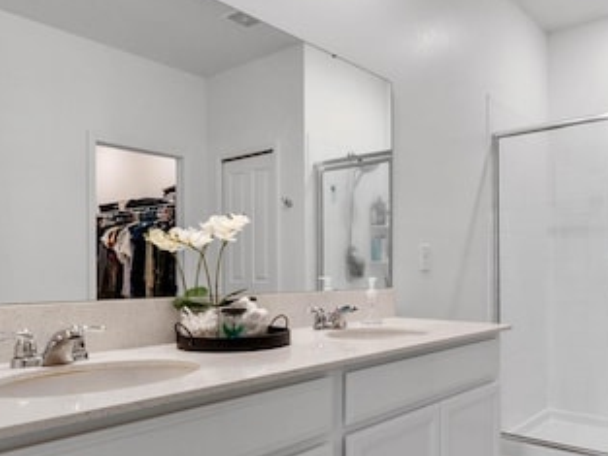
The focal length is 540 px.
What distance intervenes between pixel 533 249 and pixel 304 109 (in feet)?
6.24

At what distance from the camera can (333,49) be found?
2.09 metres

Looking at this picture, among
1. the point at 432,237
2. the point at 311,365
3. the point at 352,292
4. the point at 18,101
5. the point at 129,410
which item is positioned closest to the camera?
the point at 129,410

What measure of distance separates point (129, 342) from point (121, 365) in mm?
228

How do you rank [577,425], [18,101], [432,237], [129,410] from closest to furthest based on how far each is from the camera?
[129,410]
[18,101]
[432,237]
[577,425]

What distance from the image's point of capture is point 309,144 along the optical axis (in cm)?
199

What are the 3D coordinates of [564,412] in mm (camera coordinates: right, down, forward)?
(1611, 1140, 3076)

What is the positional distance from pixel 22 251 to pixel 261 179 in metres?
0.71

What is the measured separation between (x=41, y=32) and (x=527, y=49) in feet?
9.44

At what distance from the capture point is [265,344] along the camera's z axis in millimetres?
1460

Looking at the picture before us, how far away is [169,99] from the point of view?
1.63 m

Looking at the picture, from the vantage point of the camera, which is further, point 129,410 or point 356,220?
point 356,220

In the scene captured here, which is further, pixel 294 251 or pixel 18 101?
pixel 294 251

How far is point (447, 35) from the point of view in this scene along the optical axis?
8.81 ft

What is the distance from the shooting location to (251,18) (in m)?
1.81

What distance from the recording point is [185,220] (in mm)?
1629

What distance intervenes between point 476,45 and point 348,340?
78.2 inches

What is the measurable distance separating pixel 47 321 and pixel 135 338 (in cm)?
22

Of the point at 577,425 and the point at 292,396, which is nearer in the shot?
the point at 292,396

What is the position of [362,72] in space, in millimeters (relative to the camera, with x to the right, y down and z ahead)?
(245, -604, 2204)

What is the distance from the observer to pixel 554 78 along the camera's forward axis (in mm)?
3593

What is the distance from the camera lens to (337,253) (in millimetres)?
2084

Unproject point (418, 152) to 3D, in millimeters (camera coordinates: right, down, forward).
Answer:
(535, -339, 2474)
